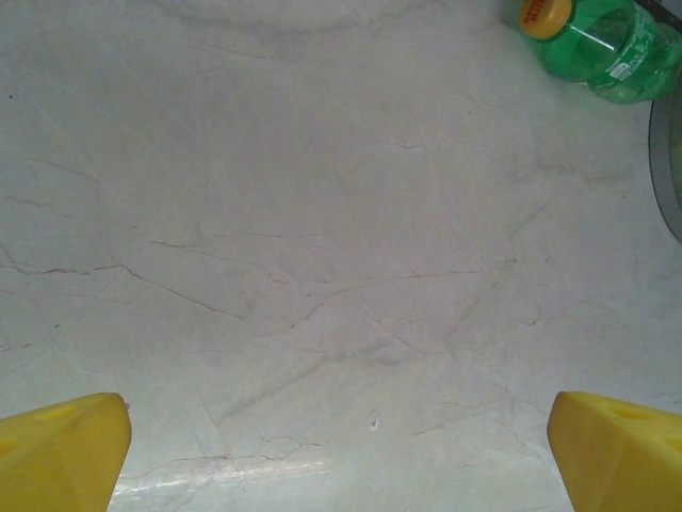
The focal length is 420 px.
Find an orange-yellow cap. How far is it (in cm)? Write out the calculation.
Location: (544, 18)
Opposite edges: (518, 19), (568, 19)
Apparent size = 568 - 518 = 50 px
Physical size ≈ 3.1 cm
Depth = focal length · physical size / apparent size = 420 · 3.1 / 50 = 26.0 cm
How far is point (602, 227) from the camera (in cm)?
37.4
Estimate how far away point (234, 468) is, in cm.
20.2
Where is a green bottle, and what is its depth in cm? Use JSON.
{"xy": [607, 47], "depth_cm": 28.4}
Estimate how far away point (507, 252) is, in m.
0.306
